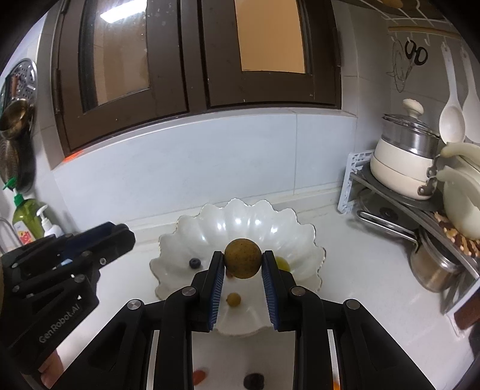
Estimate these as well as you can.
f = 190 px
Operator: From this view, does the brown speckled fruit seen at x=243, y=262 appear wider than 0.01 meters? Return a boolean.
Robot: true
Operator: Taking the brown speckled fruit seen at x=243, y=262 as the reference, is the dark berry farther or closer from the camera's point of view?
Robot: farther
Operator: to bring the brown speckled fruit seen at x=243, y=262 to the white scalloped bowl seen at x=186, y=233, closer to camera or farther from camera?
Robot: farther
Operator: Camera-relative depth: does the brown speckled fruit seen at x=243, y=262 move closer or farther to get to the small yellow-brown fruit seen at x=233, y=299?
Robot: farther
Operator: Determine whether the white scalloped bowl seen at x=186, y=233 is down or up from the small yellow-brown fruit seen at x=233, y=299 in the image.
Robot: up
